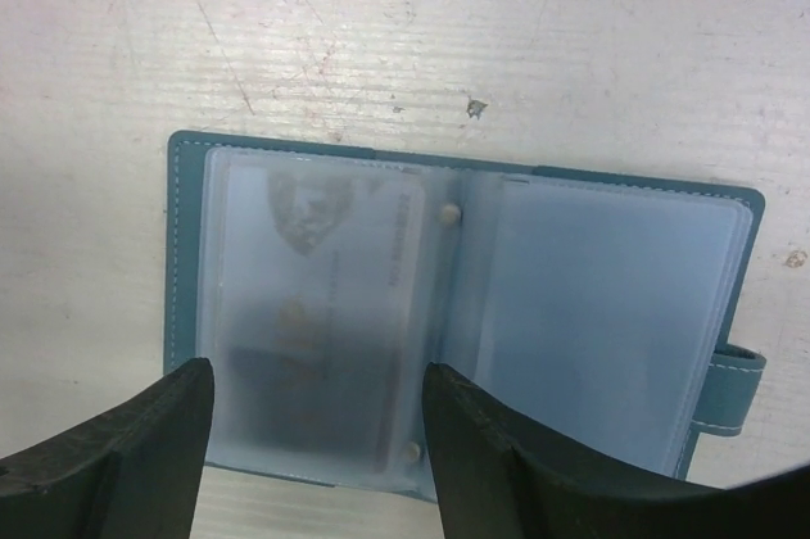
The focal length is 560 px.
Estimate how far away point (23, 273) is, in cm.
17.7
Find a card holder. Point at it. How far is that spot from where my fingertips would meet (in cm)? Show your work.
Where the fingertips would meet: pixel (315, 375), depth ~ 14.9 cm
Card holder: pixel (385, 266), depth ~ 15.1 cm
Forward = object depth - fingertip depth = 15.1 - 14.9 = 0.2 cm
Right of the fingertips ~ 1.9 cm
Down from the fingertips ~ -2.9 cm
Straight-line distance = sqrt(forward**2 + right**2 + down**2) = sqrt(0.2**2 + 1.9**2 + (-2.9)**2) = 3.5 cm
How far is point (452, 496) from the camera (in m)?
0.12
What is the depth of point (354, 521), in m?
0.18
